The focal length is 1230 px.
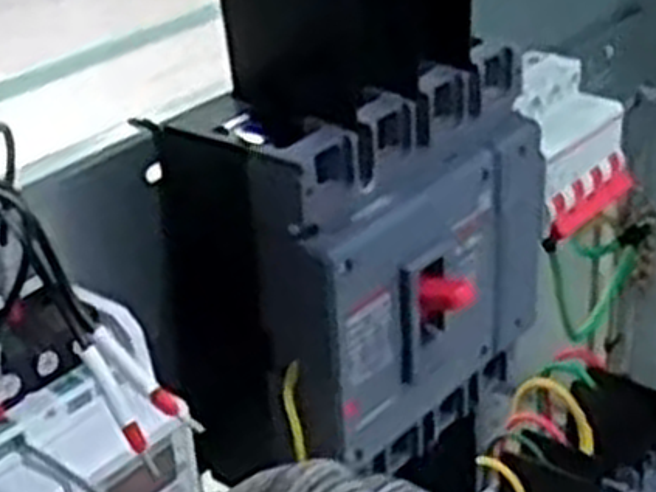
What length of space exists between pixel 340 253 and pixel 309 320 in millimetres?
28

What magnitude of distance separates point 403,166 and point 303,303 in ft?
0.210

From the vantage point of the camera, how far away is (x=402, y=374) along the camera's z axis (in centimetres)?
47.6

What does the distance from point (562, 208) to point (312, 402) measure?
17.2cm

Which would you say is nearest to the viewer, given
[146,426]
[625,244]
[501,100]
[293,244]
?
[146,426]

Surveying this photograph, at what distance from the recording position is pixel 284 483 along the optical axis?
27.6cm

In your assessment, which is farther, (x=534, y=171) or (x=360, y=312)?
(x=534, y=171)

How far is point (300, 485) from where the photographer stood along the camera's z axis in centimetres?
27.2

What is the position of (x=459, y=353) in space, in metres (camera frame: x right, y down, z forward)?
(0.055, 0.045, 0.512)

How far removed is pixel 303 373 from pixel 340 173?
7.6cm

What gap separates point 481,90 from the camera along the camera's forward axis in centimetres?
48.7

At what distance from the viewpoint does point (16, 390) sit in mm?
375

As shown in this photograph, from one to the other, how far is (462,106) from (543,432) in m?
0.328

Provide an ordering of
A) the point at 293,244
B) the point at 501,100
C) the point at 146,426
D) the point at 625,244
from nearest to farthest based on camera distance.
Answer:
the point at 146,426 → the point at 293,244 → the point at 501,100 → the point at 625,244

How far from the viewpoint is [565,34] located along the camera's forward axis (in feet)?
2.460

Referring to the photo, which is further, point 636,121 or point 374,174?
point 636,121

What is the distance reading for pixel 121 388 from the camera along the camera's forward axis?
309 millimetres

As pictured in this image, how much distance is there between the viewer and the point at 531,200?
52.5 cm

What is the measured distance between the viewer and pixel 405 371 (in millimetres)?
476

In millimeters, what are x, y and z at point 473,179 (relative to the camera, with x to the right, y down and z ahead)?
(57, -26, 485)

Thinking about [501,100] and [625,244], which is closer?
[501,100]

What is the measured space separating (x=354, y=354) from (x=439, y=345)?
0.057 m

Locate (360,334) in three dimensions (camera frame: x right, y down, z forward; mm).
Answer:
(12, 32, 446)
